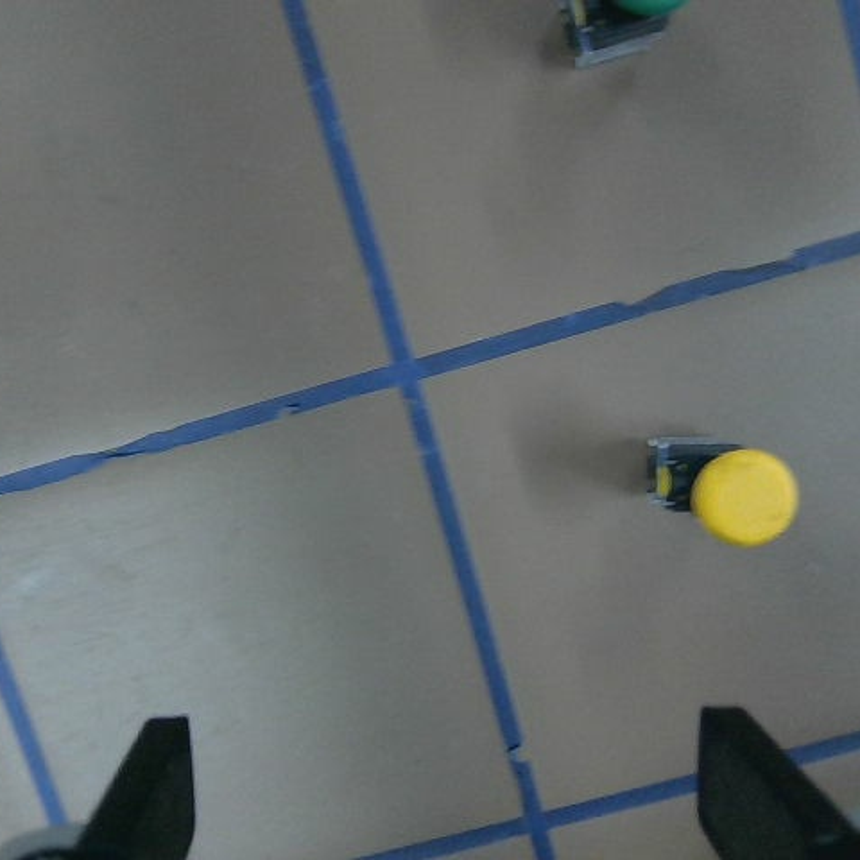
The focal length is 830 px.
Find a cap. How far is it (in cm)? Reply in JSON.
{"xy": [746, 500], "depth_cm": 32.2}
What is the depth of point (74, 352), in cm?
39.6
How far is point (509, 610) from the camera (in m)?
0.409
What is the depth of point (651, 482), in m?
0.398
